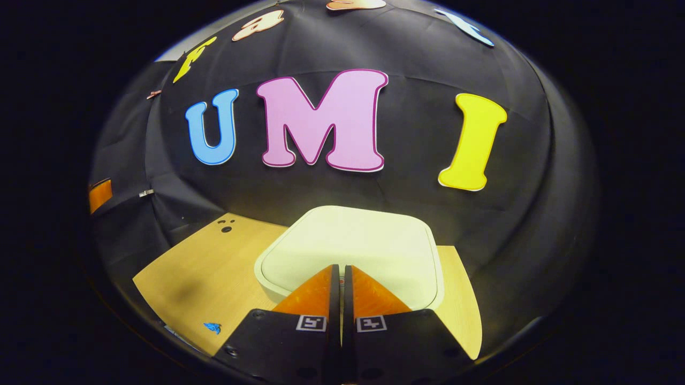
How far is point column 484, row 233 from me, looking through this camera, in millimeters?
Approximately 446 millimeters.
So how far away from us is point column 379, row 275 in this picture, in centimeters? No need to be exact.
Approximately 17 centimeters.
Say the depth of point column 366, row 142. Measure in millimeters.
Approximately 378 millimeters.
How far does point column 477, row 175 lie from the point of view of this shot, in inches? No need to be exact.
Approximately 14 inches.
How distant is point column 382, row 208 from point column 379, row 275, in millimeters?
Approximately 341 millimeters.
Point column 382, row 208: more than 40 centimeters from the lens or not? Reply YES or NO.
YES.
